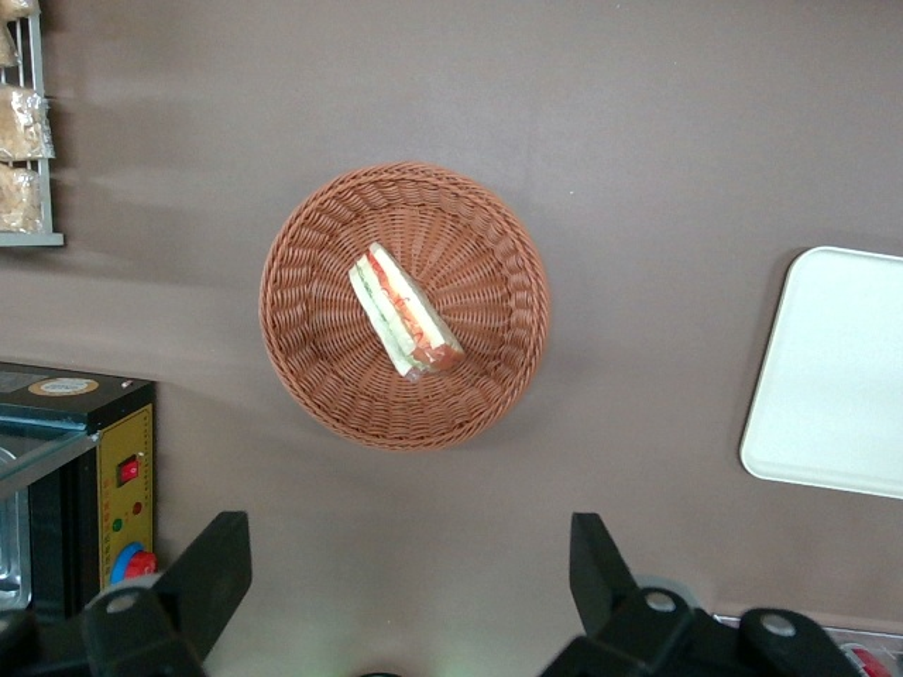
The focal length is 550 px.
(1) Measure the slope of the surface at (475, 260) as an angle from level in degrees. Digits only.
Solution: 4
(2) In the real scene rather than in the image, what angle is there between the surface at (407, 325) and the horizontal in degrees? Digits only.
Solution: 41
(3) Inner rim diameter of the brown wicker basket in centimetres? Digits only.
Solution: 27.4
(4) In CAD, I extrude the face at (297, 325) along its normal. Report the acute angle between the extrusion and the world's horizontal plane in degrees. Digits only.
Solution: 35
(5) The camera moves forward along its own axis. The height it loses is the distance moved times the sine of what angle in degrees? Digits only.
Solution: 78
